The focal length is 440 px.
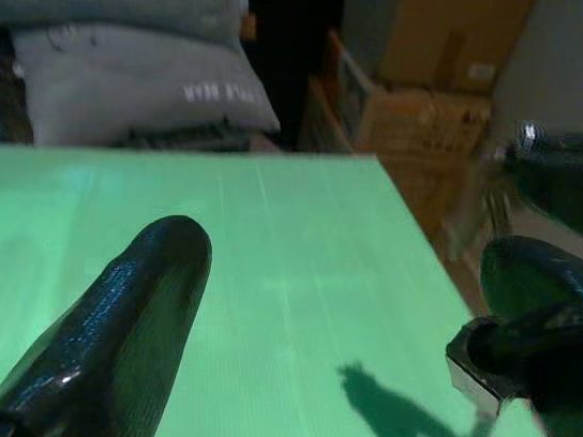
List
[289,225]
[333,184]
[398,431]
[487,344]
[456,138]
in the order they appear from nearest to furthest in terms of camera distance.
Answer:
[487,344] < [398,431] < [289,225] < [333,184] < [456,138]

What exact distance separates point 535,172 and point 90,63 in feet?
2.29

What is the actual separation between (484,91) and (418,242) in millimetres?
711

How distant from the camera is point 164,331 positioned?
0.253 feet

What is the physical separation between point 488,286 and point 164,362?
0.07m

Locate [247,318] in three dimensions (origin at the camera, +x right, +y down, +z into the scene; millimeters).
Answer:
(-33, 76, 333)

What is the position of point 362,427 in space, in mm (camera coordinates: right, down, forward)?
(46, 135, 283)

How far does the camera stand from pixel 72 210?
394 millimetres

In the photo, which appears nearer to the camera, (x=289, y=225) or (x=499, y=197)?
(x=499, y=197)

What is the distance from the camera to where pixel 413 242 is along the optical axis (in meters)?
0.42

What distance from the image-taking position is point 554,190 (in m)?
0.14

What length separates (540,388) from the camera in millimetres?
74

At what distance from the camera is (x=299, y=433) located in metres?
0.28

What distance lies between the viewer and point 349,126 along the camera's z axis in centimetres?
99.7

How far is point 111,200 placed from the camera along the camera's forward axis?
41.1 centimetres

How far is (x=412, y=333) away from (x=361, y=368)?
0.183 ft

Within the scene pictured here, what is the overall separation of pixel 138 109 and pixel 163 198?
32.7cm

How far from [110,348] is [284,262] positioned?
0.32 meters

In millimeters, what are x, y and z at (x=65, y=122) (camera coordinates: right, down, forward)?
(-331, -141, 651)

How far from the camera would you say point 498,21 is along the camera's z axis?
87.9 centimetres

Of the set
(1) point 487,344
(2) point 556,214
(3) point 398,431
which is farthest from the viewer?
(3) point 398,431

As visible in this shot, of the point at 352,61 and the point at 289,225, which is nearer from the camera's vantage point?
the point at 289,225
